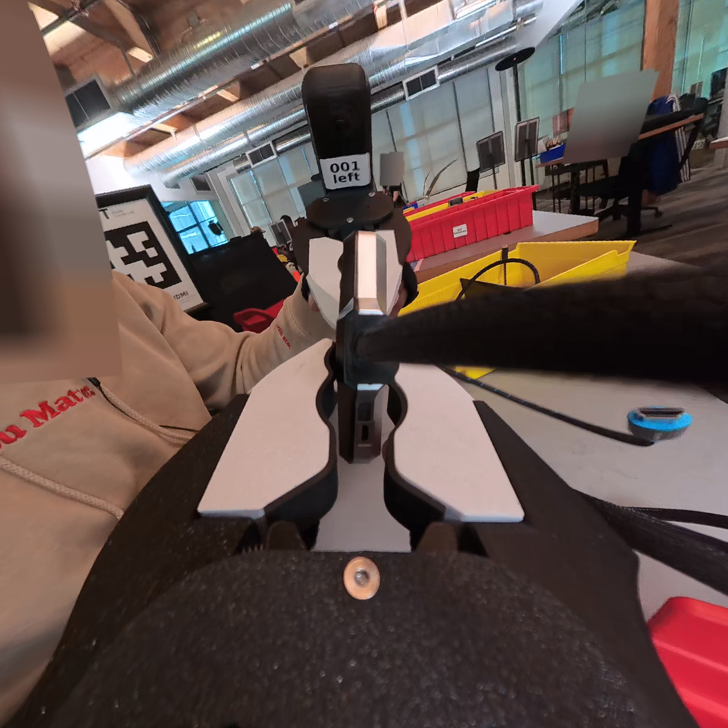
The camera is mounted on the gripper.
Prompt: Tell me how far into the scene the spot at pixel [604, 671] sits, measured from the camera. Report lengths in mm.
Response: 41 mm from the camera.

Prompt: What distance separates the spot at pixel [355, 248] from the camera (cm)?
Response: That's 11.3 cm.

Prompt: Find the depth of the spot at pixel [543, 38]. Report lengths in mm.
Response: The spot at pixel [543, 38] sits about 4549 mm away.

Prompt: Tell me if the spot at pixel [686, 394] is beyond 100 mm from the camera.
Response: Yes

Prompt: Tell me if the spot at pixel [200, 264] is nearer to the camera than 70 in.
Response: Yes

